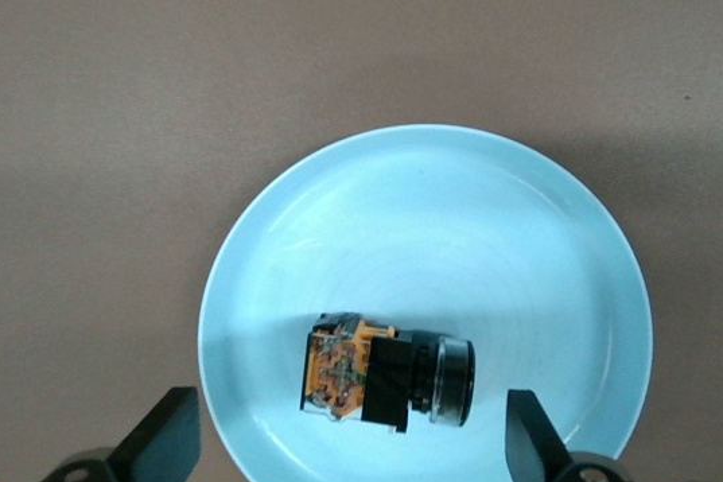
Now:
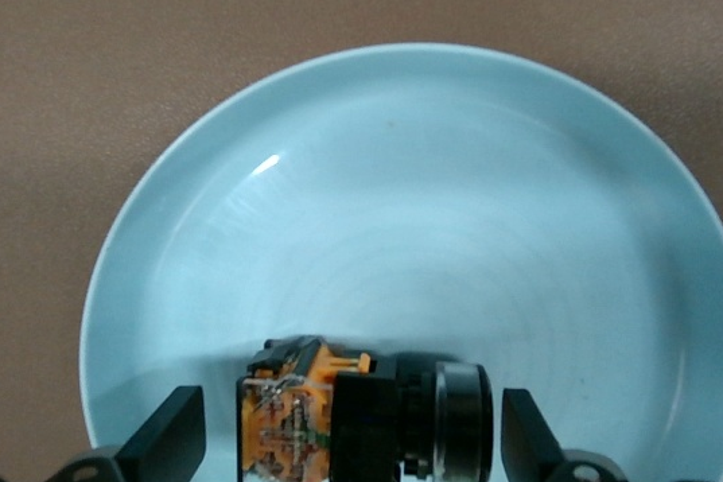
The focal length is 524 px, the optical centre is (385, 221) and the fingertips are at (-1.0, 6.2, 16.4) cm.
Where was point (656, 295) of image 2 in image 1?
[592, 298]
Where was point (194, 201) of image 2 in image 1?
[283, 214]
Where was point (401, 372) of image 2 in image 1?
[415, 341]
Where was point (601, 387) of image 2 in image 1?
[553, 359]
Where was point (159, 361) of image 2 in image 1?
[247, 323]
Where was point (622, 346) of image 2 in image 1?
[569, 331]
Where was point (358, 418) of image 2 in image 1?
[386, 365]
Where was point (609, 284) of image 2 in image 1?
[560, 288]
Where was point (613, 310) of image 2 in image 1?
[563, 306]
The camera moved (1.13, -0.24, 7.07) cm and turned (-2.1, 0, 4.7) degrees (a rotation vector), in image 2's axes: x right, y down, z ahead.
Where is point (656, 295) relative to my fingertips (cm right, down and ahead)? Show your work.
In image 1: (592, 298)
Lens distortion: small
Corrected for the turn = (592, 298) rotated by (2.1, 0, -4.7) degrees = (596, 261)
Shift in x = 596 − 656 = -60 px
Pixels from centre = 596 − 385 = 211 px
Depth = (focal length × move right − pixels from centre × move ahead) / shift = (524 × 1.13 − 211 × 7.07) / (-60) = (592.12 − 1491.77) / (-60) = -899.65 / (-60) = 15.0 cm
Right of the camera = (x − centre x) × depth / focal length = (656 − 385) × 15.0 / 524 = 7.8 cm
Down from the camera = (y − centre y) × depth / focal length = (295 − 221) × 15.0 / 524 = 2.1 cm
From the fingertips = (right, down, depth) − fingertips = (7.8, 2.1, 15.0) − (-1.0, 6.2, 16.4) = (8.8, -4.1, -1.4) cm
Between the fingers? no
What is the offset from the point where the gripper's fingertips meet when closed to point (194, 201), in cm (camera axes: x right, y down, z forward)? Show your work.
In image 1: (283, 214)
Lens distortion: small
Corrected for the turn = (283, 214) rotated by (2.1, 0, -4.7) degrees = (282, 203)
Shift in x = 282 − 194 = 88 px
Pixels from centre = 282 − 385 = -103 px
Depth = (focal length × move right − pixels from centre × move ahead) / shift = (524 × 1.13 − (-103) × 7.07) / 88 = (592.12 − (-728.21)) / 88 = 1320.33 / 88 = 15.0 cm
Right of the camera = (x − centre x) × depth / focal length = (194 − 385) × 15.0 / 524 = -5.5 cm
Down from the camera = (y − centre y) × depth / focal length = (201 − 221) × 15.0 / 524 = -0.6 cm
From the fingertips = (right, down, depth) − fingertips = (-5.5, -0.6, 15.0) − (-1.0, 6.2, 16.4) = (-4.5, -6.8, -1.4) cm
Between the fingers? no
